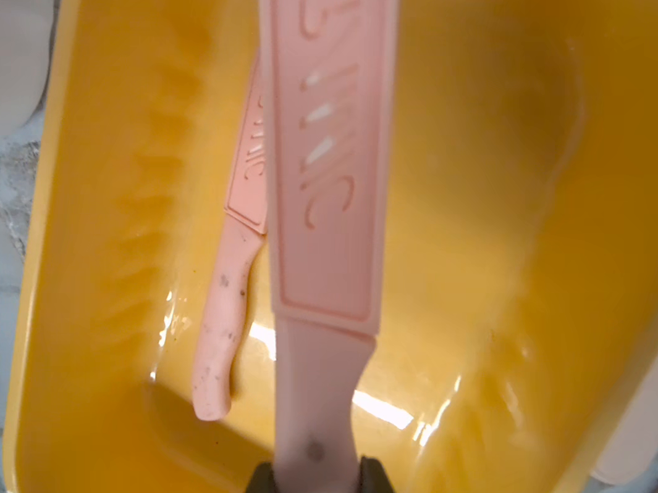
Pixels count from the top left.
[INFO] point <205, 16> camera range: 6 in.
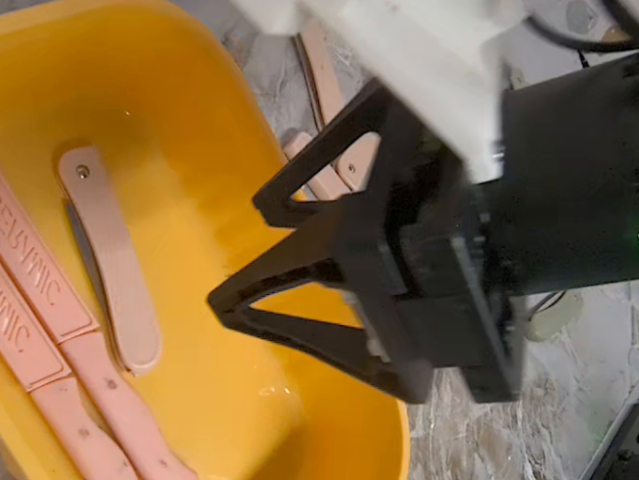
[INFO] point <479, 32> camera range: 6 in.
